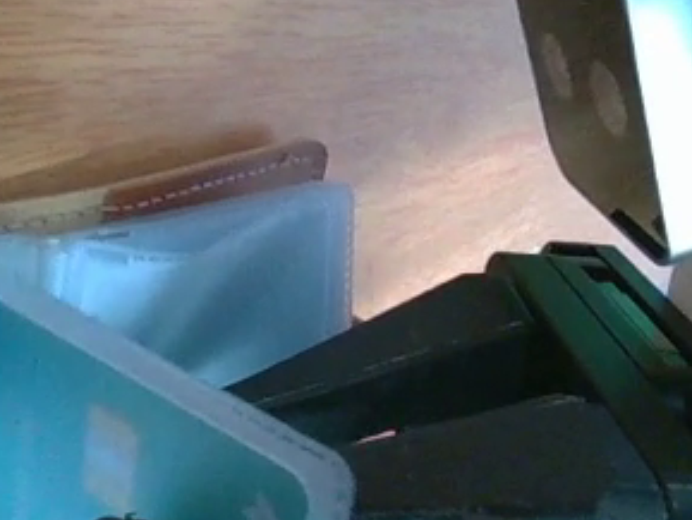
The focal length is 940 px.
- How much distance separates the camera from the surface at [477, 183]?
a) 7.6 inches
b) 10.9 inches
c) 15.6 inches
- b) 10.9 inches
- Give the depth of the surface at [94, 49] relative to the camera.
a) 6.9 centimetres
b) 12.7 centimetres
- b) 12.7 centimetres
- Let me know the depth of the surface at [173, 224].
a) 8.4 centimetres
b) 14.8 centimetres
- b) 14.8 centimetres
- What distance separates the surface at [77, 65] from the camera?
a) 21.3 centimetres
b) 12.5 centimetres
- b) 12.5 centimetres
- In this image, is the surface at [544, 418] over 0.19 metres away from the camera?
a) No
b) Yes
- a) No
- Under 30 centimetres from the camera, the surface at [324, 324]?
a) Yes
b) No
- a) Yes
